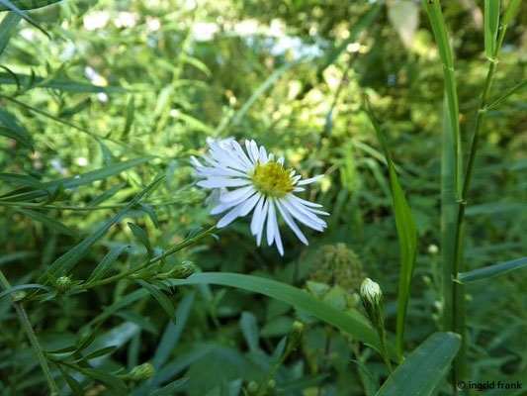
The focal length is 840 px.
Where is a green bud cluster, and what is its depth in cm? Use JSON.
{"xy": [337, 267], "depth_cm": 24.7}
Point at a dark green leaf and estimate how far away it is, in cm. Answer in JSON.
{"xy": [91, 240], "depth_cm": 17.7}
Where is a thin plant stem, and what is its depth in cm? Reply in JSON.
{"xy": [460, 224], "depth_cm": 20.2}
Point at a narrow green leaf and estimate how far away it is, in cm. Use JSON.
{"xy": [401, 234], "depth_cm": 18.9}
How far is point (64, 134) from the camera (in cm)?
33.3
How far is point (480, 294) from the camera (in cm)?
31.2
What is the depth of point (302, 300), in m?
0.19
